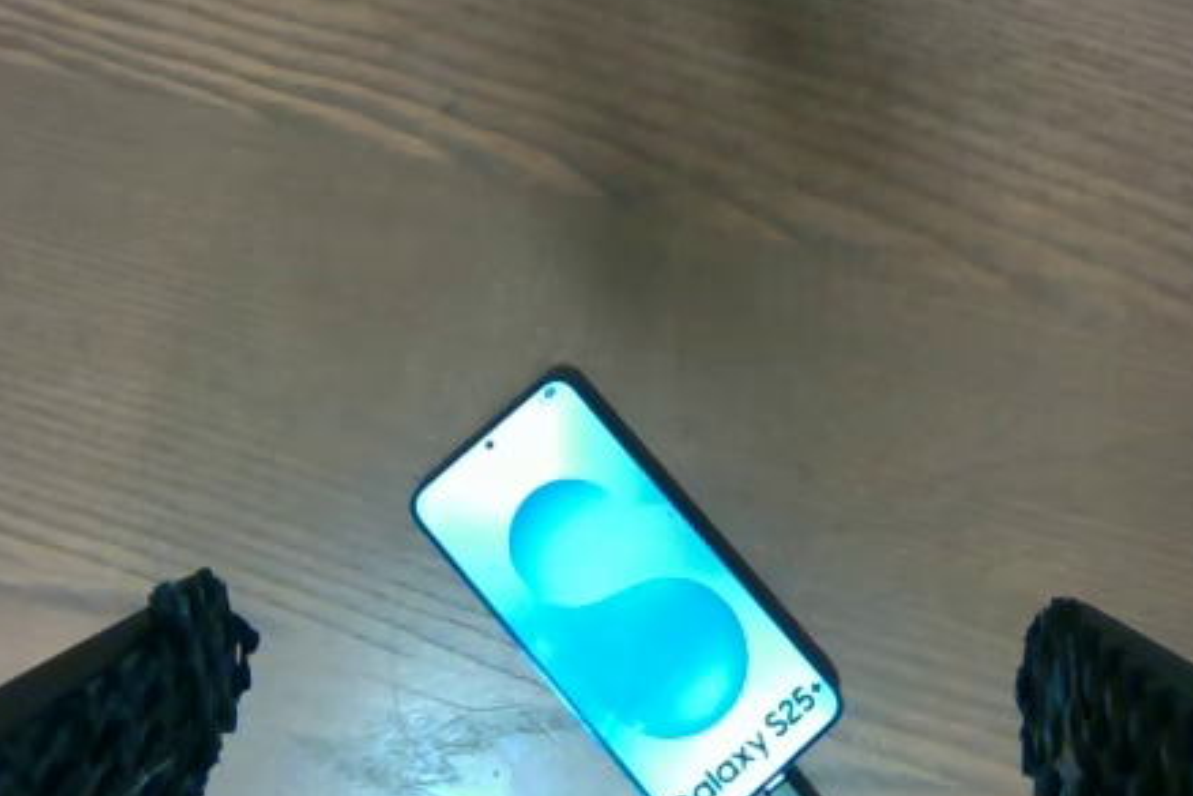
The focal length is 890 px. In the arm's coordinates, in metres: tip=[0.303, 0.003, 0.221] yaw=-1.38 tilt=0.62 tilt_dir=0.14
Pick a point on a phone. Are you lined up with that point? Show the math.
Phone: at (668, 650)
Going straight down, the gripper lands at: (603, 537)
Error right in the picture: about 0.023 m
Error up in the picture: about -0.038 m
Picture right, in the arm's axes = (cos(yaw), sin(yaw)) = (cos(-1.38), sin(-1.38)) = (0.190, -0.982)
Picture up, in the arm's axes = (-sin(yaw), cos(yaw)) = (0.982, 0.190)
Move = error right * picture right + error up * picture up = 0.023 * (0.190, -0.982) + (-0.038) * (0.982, 0.190) = (-0.033, -0.030) m
Target = tip + move = (0.303, 0.003) + (-0.033, -0.030) = (0.270, -0.027) m
Length of the move = sqrt((-0.033)^2 + (-0.030)^2) = 0.045 m
Lined up (within 0.02 m)? 0.045 >= 0.02, so no
